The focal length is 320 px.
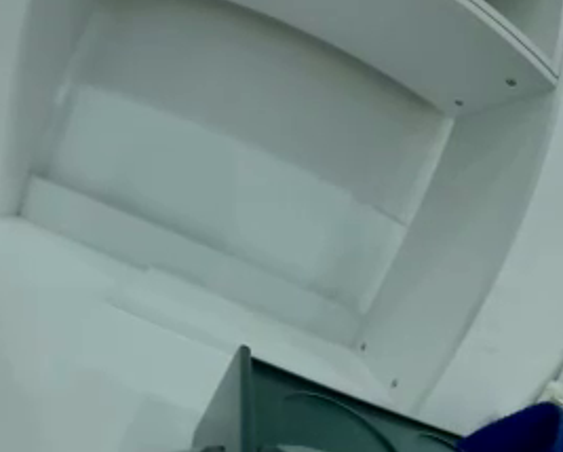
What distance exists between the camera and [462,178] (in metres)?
0.507

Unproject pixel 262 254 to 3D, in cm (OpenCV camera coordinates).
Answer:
(-3.4, 5.1, 57.2)

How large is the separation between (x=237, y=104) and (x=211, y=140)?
3.07 inches

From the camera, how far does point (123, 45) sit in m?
0.519

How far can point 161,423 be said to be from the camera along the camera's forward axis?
0.622ft

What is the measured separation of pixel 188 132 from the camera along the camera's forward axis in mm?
546

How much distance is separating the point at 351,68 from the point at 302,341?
49.3cm

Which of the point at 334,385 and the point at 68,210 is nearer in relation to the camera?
the point at 334,385

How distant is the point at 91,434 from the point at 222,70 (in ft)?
1.874

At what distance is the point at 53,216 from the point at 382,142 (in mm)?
611

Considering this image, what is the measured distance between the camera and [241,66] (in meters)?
0.554

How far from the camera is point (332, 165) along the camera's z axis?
23.06 inches

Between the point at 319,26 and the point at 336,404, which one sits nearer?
the point at 336,404

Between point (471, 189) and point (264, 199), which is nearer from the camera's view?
point (471, 189)

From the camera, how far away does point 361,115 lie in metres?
0.588

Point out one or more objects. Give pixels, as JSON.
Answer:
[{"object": "cloth", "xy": [532, 450]}]

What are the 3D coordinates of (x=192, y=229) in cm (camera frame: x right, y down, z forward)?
(-15.6, 0.3, 55.1)

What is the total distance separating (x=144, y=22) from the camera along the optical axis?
0.522m
